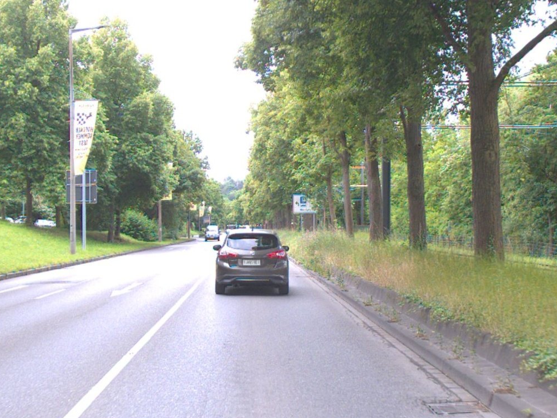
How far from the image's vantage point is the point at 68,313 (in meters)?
16.4

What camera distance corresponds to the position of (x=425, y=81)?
19.0 metres

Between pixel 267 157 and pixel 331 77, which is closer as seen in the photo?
pixel 331 77

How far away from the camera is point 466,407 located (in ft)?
26.3

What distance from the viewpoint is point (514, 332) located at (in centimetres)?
922

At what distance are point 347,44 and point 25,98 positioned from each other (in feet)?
131

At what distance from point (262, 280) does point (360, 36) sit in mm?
6299

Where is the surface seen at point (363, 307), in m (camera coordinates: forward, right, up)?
(17.10, 1.63, -1.79)

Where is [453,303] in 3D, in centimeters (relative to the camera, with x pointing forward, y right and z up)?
(1206, 235, -121)

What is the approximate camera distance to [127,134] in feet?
227

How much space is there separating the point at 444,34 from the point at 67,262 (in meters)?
24.6

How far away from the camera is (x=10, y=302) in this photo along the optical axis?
1928 cm

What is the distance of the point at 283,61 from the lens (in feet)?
87.7

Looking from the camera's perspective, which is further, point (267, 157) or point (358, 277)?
point (267, 157)

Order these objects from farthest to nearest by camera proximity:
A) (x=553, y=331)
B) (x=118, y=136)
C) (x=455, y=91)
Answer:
(x=118, y=136), (x=455, y=91), (x=553, y=331)

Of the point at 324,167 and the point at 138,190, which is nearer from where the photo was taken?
the point at 324,167

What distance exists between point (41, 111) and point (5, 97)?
8.28 ft

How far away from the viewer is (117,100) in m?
70.1

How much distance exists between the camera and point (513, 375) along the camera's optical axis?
8.45 meters

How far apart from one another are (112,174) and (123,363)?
191ft

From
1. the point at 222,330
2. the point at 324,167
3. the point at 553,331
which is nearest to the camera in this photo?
the point at 553,331

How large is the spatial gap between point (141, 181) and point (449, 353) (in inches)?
2641

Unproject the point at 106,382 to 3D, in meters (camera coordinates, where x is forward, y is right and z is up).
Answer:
(8.95, -1.72, -1.66)
